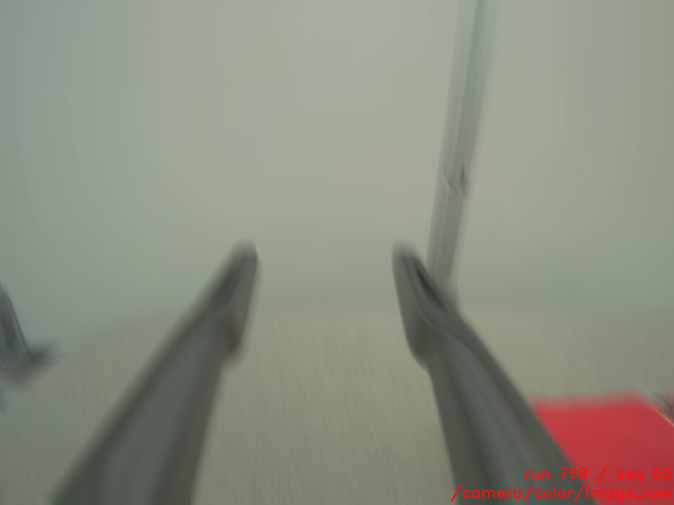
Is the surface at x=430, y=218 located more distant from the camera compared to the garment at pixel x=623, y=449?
Yes.
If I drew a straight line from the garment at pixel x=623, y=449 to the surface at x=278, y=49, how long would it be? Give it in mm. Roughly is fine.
677mm.
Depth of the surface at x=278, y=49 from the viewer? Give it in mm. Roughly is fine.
588mm.
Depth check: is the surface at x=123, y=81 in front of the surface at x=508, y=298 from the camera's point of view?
Yes.
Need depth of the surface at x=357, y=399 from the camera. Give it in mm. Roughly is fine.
318mm.
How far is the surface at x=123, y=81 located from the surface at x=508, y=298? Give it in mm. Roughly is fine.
930mm.
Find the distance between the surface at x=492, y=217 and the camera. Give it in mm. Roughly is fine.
748mm.
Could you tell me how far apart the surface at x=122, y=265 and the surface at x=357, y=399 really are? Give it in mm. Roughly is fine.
645mm.
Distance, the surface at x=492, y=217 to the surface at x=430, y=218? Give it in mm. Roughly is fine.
137mm.
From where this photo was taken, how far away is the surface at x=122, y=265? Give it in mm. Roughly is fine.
723mm.
